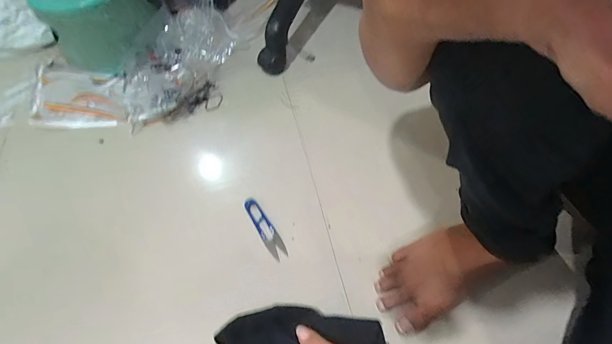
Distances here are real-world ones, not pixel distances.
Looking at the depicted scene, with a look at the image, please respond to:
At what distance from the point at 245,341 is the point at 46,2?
793mm

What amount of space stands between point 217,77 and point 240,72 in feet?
0.169

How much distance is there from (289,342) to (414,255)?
0.694 feet

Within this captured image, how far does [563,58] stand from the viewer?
94mm

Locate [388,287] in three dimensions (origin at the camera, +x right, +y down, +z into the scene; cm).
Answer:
(11.6, 16.4, 49.8)

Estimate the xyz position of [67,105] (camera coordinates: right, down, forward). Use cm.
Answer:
(-47.5, -13.3, 70.2)

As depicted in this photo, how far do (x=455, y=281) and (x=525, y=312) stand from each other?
112 millimetres

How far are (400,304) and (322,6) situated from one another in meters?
0.777

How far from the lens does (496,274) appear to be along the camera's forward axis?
49.7 cm

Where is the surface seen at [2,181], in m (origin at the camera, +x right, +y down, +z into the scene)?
(-0.546, 0.017, 0.634)

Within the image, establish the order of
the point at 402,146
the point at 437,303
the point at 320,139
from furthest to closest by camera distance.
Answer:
the point at 320,139 > the point at 402,146 > the point at 437,303

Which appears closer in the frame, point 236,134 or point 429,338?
point 429,338

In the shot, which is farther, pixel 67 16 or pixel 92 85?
pixel 92 85

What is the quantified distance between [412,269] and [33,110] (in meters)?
0.784

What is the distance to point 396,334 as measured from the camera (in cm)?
46.7

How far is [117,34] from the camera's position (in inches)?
28.40

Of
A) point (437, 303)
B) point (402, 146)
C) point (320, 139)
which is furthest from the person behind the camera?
point (320, 139)

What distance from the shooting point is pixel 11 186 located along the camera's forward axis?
63.7cm

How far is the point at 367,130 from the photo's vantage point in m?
0.712

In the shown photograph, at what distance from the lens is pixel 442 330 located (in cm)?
47.2

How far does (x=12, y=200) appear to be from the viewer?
633mm

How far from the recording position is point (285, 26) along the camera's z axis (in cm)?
74.5
